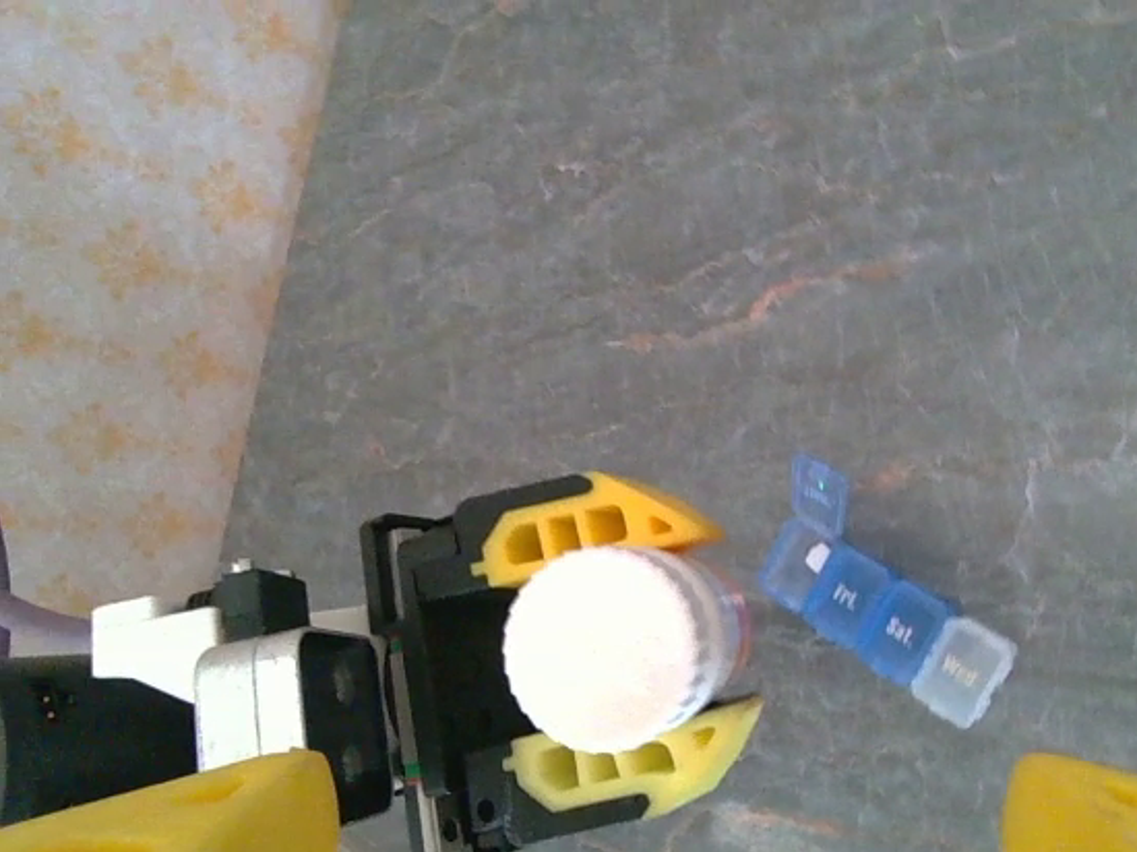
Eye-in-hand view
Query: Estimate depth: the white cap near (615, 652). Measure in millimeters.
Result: ~159 millimeters
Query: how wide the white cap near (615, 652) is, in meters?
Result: ~0.045 meters
